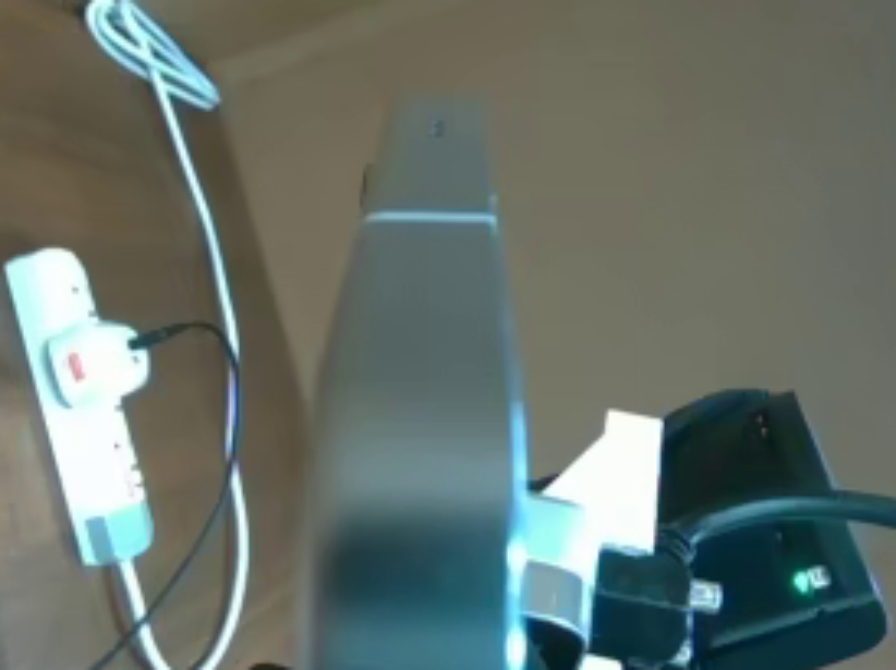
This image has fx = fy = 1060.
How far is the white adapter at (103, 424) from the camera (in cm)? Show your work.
True size ≈ 20.3 cm
Edges: (60, 249), (136, 553)
Size in the image = √((136 − 60)² + (553 − 249)²) = 313 px
Depth = focal length × true size / size in the image = 1060 × 20.3 / 313 = 68.7 cm
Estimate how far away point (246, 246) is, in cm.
103.5
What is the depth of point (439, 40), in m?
1.024
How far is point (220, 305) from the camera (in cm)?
94.0
